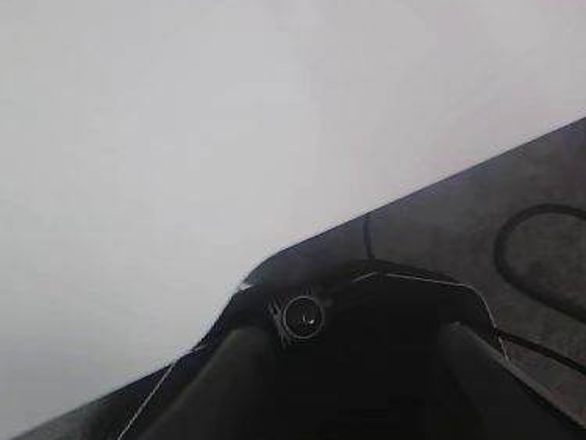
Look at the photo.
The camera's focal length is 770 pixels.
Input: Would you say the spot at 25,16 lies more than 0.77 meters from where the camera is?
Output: no
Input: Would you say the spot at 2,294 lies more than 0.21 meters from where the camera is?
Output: yes
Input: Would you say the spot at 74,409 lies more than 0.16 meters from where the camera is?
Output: yes
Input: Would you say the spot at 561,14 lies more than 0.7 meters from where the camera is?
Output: no
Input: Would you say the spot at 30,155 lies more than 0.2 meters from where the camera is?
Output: yes
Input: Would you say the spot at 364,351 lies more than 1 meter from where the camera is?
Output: no
